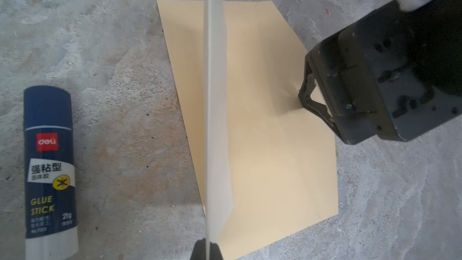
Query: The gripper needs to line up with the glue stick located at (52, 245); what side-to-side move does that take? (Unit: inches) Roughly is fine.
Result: The off-center distance of the glue stick located at (52, 245) from the gripper centerline is 3 inches left.
